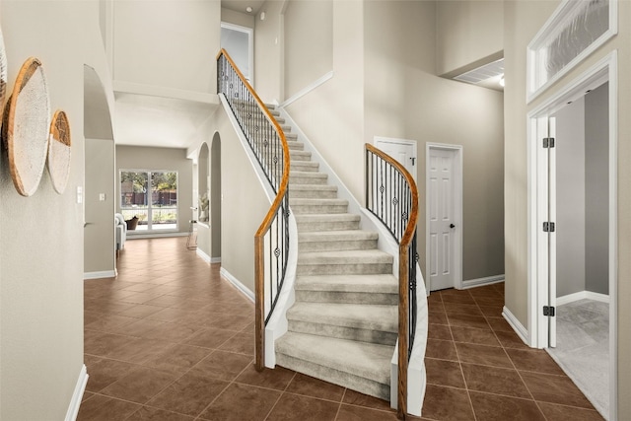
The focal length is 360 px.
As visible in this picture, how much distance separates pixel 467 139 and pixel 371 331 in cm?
383

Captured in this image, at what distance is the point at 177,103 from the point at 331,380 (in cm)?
578

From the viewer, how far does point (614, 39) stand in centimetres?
210

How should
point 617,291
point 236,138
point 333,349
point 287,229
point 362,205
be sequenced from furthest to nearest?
point 236,138, point 362,205, point 287,229, point 333,349, point 617,291

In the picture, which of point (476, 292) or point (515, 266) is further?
point (476, 292)

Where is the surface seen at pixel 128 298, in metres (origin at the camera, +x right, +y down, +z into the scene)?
(-2.61, 1.23, 4.98)

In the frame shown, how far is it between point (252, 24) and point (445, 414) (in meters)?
9.43

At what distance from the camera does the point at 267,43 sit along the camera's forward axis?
26.7ft

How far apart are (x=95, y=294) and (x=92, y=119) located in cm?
260

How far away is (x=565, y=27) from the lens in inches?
113

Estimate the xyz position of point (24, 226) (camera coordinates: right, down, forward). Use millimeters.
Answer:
(-1153, 62, 1410)

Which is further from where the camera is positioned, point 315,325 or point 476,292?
point 476,292

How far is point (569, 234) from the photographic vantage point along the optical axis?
478 cm

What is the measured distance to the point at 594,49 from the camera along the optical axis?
2.31 m

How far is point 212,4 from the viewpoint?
685cm

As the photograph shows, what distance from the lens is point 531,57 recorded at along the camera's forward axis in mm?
3424

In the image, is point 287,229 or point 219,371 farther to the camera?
point 287,229

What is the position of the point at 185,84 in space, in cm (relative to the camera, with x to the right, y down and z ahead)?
(-239, -233, 657)

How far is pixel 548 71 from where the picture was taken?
10.5 feet

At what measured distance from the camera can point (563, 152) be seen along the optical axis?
15.3ft

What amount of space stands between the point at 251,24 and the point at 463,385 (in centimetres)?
925

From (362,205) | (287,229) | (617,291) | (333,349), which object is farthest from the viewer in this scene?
(362,205)

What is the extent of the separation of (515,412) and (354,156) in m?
3.29
